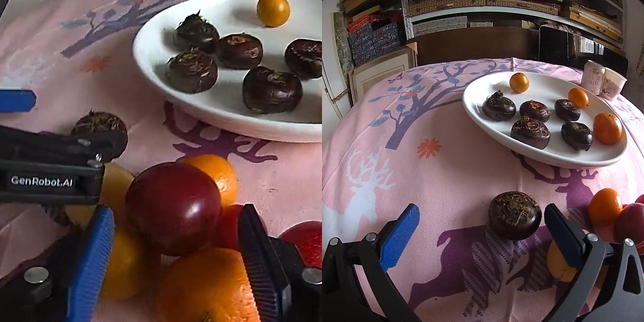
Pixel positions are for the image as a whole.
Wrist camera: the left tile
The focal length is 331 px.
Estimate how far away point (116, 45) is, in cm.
35.5
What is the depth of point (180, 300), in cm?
11.1
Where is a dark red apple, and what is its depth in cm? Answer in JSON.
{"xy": [173, 208], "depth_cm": 12.5}
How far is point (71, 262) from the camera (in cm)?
8.2
